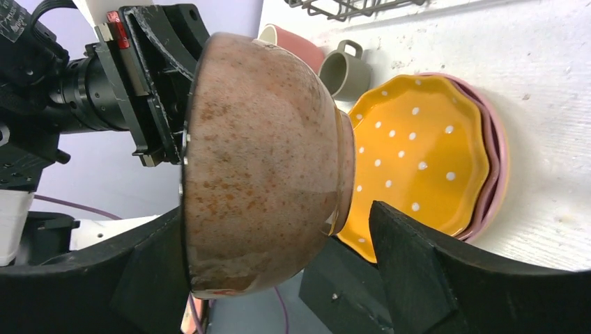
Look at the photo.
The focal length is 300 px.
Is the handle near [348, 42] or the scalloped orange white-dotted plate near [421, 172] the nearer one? The scalloped orange white-dotted plate.
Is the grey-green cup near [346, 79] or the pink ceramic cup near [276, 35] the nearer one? The grey-green cup.
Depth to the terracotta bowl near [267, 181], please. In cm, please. Approx. 10.1 cm.
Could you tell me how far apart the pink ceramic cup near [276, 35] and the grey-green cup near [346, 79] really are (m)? Approx. 0.147 m.
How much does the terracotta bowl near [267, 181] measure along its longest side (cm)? Approx. 10.0 cm.
